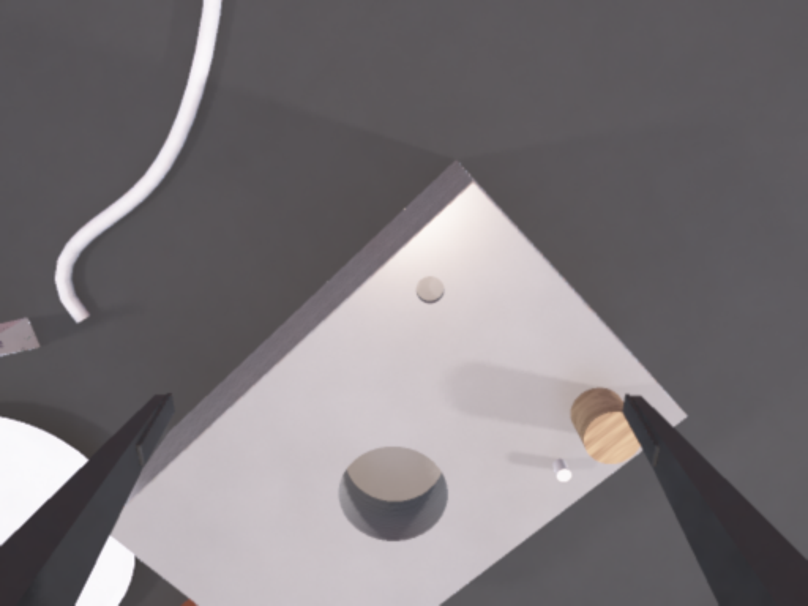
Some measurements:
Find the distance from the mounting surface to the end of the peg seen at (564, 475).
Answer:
0.7 cm
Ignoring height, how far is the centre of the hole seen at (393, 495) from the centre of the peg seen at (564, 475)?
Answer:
5.9 cm
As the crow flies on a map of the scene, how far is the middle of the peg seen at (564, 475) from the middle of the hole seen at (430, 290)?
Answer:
7.8 cm
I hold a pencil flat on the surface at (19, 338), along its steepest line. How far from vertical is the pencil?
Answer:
0 deg
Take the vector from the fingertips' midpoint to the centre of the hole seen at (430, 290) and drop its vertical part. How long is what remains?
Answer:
1.1 cm
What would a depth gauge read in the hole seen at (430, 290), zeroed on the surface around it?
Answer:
0.3 cm
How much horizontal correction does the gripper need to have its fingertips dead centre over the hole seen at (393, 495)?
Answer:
7.1 cm
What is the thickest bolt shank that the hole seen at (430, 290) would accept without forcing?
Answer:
0.9 cm
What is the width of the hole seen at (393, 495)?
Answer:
3.9 cm
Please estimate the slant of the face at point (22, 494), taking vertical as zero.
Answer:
90 deg
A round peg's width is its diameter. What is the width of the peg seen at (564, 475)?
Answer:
0.5 cm
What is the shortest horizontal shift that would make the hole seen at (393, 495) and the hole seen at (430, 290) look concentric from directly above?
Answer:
7.7 cm
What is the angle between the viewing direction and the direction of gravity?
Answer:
17 deg
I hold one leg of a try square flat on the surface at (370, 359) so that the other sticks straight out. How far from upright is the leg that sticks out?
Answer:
0 deg
